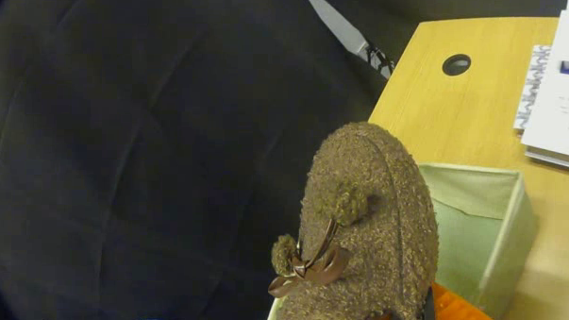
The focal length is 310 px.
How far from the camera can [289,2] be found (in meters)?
0.789

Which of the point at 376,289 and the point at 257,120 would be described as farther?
the point at 257,120

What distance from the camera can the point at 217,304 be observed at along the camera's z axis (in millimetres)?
945

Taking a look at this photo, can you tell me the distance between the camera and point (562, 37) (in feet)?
0.789

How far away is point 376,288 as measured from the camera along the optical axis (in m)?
0.110

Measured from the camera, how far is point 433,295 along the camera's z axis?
0.352 feet

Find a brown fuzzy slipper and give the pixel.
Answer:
[358,227]

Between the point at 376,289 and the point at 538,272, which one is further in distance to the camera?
the point at 538,272

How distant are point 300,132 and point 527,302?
30.93 inches

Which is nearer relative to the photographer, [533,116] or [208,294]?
[533,116]

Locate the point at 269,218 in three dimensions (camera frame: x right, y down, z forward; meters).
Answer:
(-0.055, 0.205, 0.963)

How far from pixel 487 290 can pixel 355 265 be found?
0.153 metres

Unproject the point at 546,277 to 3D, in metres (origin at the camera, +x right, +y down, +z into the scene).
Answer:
(0.283, 0.165, 0.235)

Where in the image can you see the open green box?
[494, 227]

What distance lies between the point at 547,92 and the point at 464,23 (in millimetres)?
349

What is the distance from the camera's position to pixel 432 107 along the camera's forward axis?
19.01 inches

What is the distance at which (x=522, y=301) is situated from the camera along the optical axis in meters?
0.247

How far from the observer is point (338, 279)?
121 mm
